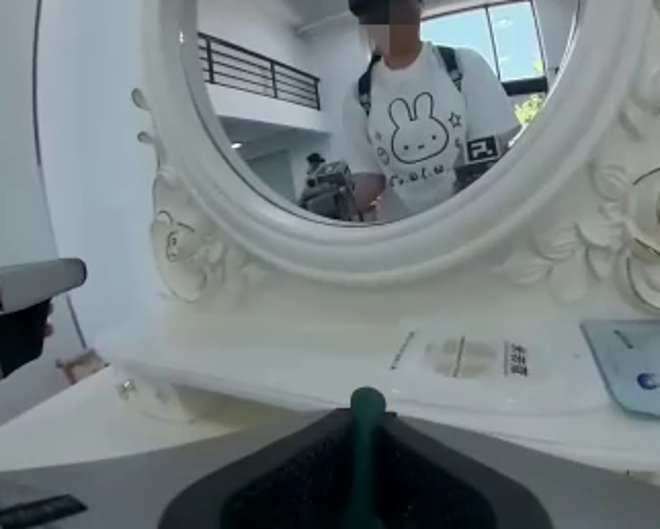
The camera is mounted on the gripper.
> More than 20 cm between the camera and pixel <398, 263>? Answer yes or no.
yes
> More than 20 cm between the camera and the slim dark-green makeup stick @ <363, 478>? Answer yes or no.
no
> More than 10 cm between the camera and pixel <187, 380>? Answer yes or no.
yes
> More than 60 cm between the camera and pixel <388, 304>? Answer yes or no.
no
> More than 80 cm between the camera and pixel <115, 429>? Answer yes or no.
no
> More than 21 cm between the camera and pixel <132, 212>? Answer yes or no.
yes
